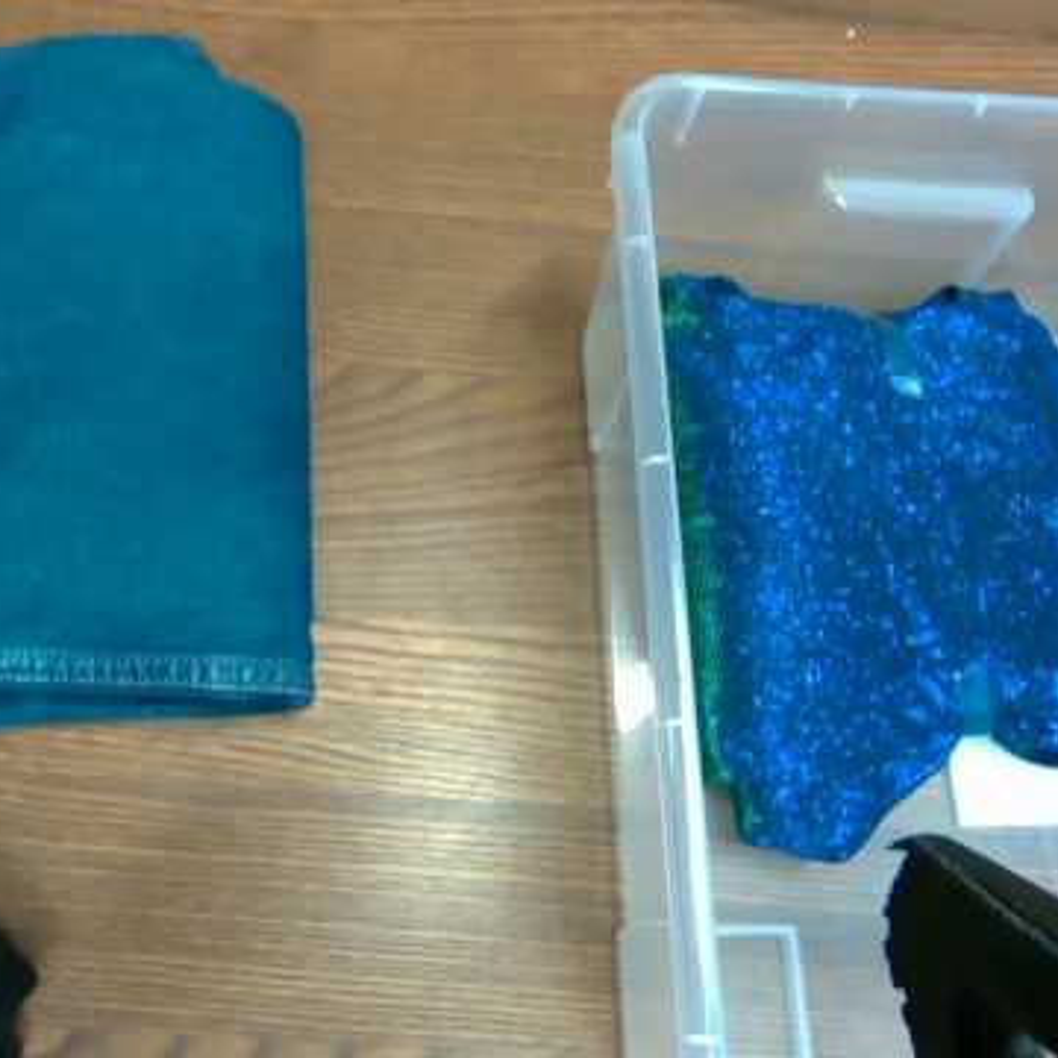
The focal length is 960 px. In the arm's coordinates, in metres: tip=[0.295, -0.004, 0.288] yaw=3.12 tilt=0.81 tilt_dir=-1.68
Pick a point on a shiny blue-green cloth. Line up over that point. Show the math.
Shiny blue-green cloth: at (930, 601)
Going straight down, the gripper lands at: (357, 877)
Error right in the image ≈ 0.220 m
Error up in the image ≈ 0.104 m
Image right, in the arm's axes = (cos(yaw), sin(yaw)) = (cos(3.12), sin(3.12)) = (-1.000, 0.022)
Image up, in the arm's axes = (-sin(yaw), cos(yaw)) = (-0.022, -1.000)
Move = error right × image right + error up × image up = 0.220 × (-1.000, 0.022) + 0.104 × (-0.022, -1.000) = (-0.222, -0.099) m
Goal = tip + move = (0.295, -0.004) + (-0.222, -0.099) = (0.073, -0.103) m
Distance to move = √((-0.222)² + (-0.099)²) = 0.243 m
Lined up before the move (within 0.02 m)? 0.243 ≥ 0.02, so no
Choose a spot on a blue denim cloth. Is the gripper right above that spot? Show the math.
Blue denim cloth: at (16, 380)
Going straight down, the gripper lands at: (357, 877)
Error right in the image ≈ -0.138 m
Error up in the image ≈ 0.177 m
Image right, in the arm's axes = (cos(yaw), sin(yaw)) = (cos(3.12), sin(3.12)) = (-1.000, 0.022)
Image up, in the arm's axes = (-sin(yaw), cos(yaw)) = (-0.022, -1.000)
Move = error right × image right + error up × image up = -0.138 × (-1.000, 0.022) + 0.177 × (-0.022, -1.000) = (0.134, -0.180) m
Goal = tip + move = (0.295, -0.004) + (0.134, -0.180) = (0.429, -0.184) m
Distance to move = √(0.134² + (-0.180)²) = 0.224 m
Lined up (within 0.02 m)? 0.224 ≥ 0.02, so no
